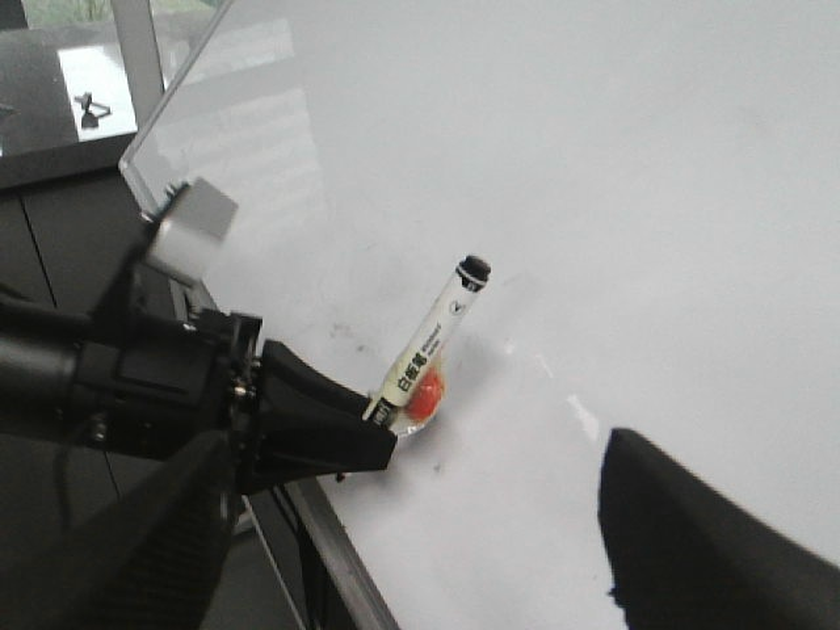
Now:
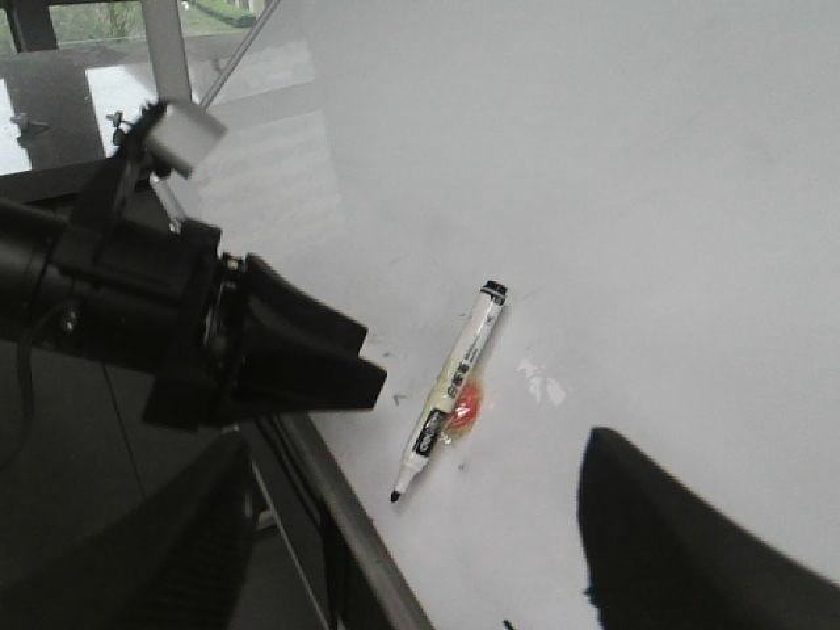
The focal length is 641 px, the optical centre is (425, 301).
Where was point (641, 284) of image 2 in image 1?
[625, 270]
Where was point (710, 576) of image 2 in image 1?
on the gripper
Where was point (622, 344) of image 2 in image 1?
[606, 334]
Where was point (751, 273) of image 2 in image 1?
[740, 257]
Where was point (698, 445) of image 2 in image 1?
[686, 440]
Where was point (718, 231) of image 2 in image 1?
[705, 213]
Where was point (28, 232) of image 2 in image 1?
moved
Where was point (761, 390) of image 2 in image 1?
[752, 381]
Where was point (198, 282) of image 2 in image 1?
moved
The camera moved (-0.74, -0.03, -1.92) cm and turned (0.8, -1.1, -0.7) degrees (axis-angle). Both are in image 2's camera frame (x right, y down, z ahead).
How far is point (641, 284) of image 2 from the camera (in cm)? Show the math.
Same point in image 1: (625, 270)
Lens distortion: small
Corrected for the turn = (625, 270) rotated by (-0.8, 1.1, 0.7) degrees = (639, 281)
Shift in y = 281 - 284 = -3 px, too small to triangulate
Depth ~ 32.6 cm
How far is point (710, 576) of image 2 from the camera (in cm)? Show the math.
Same point in image 1: it moves with the camera, so can't triangulate
Depth ~ 6.8 cm
